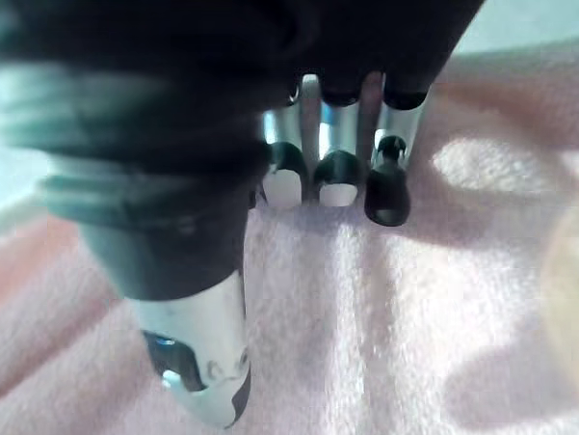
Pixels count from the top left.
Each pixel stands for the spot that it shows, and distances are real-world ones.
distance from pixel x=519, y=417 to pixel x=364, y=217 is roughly 0.090 meters
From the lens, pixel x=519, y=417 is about 0.099 meters away.
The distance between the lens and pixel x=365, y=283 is 0.115 meters.
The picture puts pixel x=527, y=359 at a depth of 0.109 meters.
